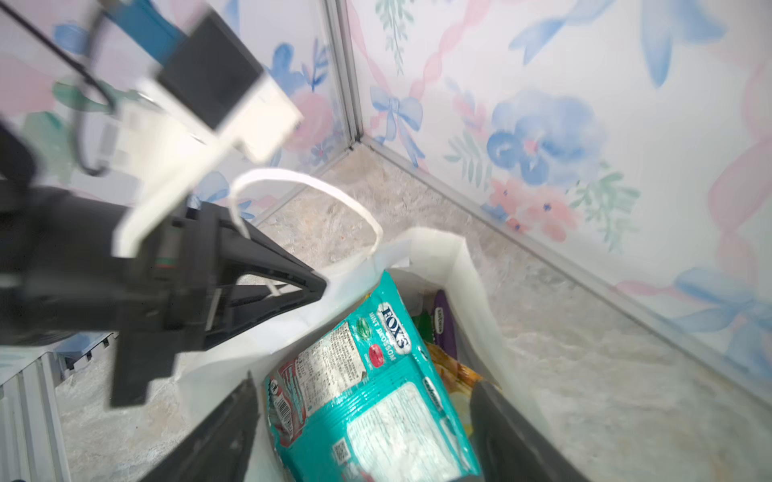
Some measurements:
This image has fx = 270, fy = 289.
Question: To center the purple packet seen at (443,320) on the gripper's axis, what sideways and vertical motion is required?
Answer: right by 7.8cm, down by 9.5cm

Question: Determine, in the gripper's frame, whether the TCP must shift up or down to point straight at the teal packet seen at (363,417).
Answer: down

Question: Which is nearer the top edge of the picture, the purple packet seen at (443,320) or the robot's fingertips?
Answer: the purple packet seen at (443,320)

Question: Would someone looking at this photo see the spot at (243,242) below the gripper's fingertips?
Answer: no

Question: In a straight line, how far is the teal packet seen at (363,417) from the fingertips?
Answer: around 12.1cm

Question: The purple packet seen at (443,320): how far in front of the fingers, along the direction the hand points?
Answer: around 14.0cm

